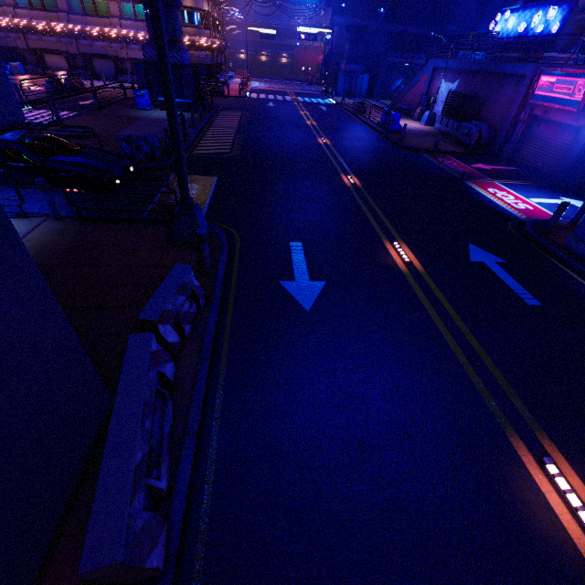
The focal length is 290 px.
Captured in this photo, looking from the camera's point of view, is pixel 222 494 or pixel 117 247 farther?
pixel 117 247

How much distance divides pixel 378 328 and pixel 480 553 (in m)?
3.51

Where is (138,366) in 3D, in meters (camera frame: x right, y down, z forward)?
(-1.92, 0.92, 3.65)

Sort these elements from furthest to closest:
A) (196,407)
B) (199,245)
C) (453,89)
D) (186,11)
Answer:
(186,11) → (453,89) → (199,245) → (196,407)

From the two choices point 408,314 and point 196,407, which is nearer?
point 196,407

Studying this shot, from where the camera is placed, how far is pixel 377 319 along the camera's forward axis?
20.4 feet

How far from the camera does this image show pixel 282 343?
5.52 meters

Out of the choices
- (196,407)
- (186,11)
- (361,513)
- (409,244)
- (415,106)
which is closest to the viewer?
(361,513)

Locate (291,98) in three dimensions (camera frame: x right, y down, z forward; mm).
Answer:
(-168, -23865, 35938)

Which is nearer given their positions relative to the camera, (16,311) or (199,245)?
(16,311)

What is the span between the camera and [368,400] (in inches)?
186

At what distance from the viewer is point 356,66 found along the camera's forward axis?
126ft

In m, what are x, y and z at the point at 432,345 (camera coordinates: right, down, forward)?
(2.77, 1.04, 5.78)

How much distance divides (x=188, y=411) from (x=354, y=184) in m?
11.6

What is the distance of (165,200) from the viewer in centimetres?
1005

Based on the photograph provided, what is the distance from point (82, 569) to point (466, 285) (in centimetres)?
832

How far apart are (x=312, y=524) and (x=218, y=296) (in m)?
4.16

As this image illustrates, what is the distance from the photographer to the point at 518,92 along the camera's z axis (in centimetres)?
1744

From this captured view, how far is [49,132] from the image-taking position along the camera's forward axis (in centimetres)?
1451

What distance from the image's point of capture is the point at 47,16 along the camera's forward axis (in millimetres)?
29844

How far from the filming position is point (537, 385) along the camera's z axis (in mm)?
5219

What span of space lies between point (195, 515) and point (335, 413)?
7.29 ft

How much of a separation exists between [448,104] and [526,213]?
56.7 feet
